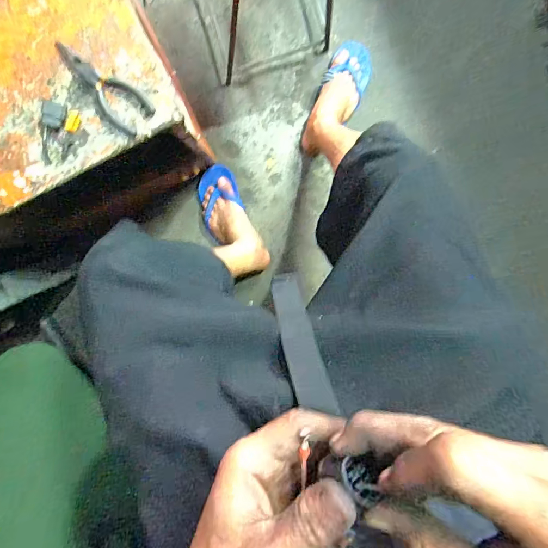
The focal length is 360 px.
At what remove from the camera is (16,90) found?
0.41m

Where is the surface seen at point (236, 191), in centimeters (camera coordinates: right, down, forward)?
(-10.0, -21.4, 89.7)

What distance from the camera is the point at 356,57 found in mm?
853

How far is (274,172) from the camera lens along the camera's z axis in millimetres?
928

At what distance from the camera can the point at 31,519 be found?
80.2cm

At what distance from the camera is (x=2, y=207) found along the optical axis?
434mm

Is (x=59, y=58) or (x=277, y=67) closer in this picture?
(x=59, y=58)

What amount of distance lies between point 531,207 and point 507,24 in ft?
1.60

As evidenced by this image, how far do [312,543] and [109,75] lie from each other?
19.19 inches

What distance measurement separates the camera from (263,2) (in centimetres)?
86.8

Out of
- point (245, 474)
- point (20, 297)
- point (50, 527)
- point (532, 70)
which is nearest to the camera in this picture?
point (245, 474)

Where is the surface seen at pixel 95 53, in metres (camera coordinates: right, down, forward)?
(-0.225, -0.279, 0.401)

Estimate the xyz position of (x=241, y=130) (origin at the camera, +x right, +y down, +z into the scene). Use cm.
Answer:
(-8.7, -37.8, 90.2)

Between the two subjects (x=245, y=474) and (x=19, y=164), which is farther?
(x=19, y=164)

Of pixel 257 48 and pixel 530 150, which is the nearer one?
pixel 257 48

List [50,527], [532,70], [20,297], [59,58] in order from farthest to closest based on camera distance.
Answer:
[532,70] > [50,527] > [20,297] > [59,58]

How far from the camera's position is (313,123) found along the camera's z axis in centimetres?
82.2

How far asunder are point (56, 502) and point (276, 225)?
0.82m

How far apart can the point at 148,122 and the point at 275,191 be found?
53.8 cm

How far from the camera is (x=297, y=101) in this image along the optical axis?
89.5cm

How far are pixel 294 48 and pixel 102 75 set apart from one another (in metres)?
0.65

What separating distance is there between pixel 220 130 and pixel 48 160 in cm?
54.7

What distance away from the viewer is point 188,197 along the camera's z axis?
0.93 m
